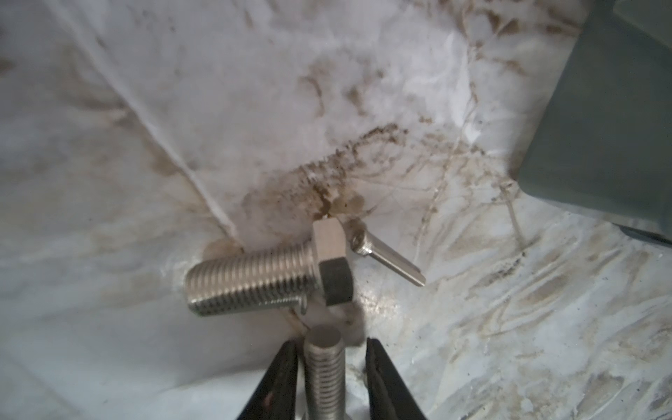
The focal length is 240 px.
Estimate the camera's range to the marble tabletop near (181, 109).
6.8cm
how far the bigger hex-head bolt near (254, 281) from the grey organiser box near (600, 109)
11.6cm
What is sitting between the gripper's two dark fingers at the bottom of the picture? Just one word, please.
Bolt
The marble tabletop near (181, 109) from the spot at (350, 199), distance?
5.8cm
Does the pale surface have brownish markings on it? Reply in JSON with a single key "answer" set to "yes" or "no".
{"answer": "yes"}
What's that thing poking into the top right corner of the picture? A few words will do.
A dark grey, box-like object
